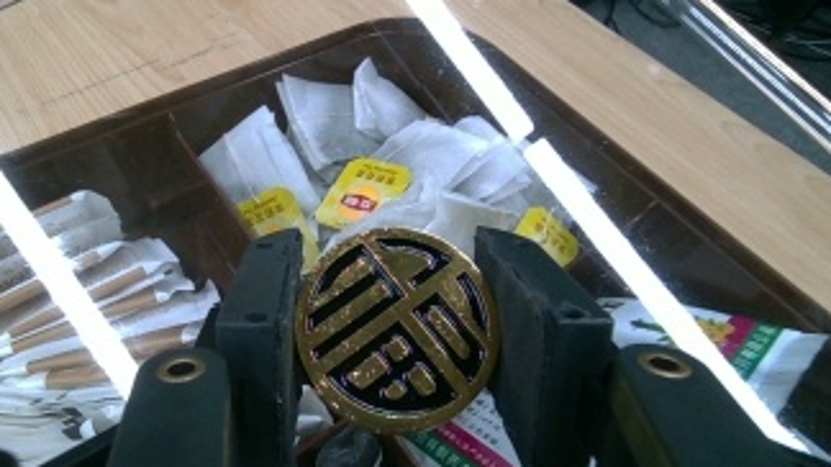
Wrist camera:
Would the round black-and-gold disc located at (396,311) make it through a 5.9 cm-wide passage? Yes
